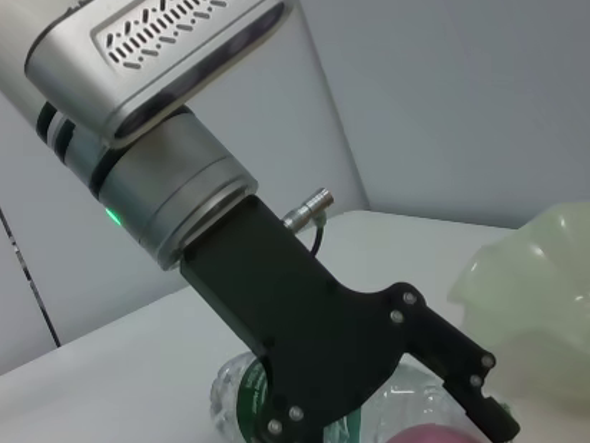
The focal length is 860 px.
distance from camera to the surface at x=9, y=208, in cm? 84.3cm
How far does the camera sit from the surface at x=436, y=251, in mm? 767mm
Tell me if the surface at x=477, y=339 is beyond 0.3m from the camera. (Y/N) Y
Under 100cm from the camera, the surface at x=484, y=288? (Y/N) Y
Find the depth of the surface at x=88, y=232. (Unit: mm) 880mm
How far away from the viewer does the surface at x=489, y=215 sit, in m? 0.808m
